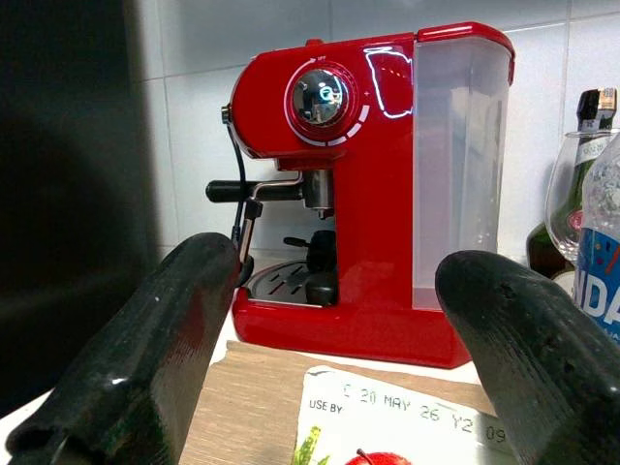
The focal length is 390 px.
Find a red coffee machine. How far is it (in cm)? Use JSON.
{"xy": [384, 126], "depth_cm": 30.7}
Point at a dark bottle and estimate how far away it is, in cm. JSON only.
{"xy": [597, 102], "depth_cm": 35.3}
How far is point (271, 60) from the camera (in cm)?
32.9
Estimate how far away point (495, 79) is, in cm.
30.2
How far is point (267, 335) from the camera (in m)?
0.369
